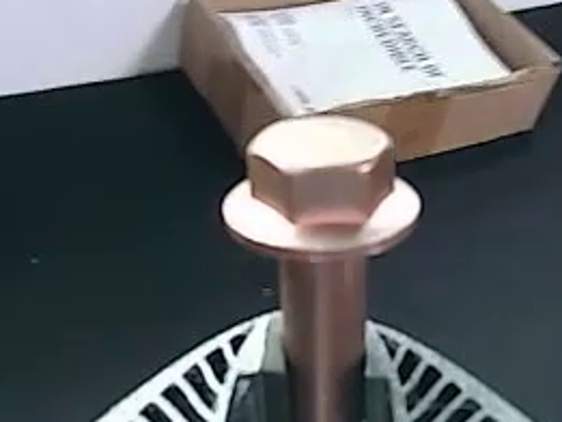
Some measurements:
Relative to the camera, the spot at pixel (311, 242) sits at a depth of 106 millimetres.
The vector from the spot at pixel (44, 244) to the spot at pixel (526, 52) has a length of 314 millimetres.
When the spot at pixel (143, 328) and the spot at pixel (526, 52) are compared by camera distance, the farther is the spot at pixel (526, 52).
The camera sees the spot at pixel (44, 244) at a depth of 451 millimetres.
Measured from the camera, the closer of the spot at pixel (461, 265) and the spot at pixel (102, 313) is the spot at pixel (102, 313).
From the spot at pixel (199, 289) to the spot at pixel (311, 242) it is 350 millimetres.
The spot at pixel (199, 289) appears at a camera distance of 453 millimetres.
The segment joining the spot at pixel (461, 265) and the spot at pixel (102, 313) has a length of 187 millimetres.
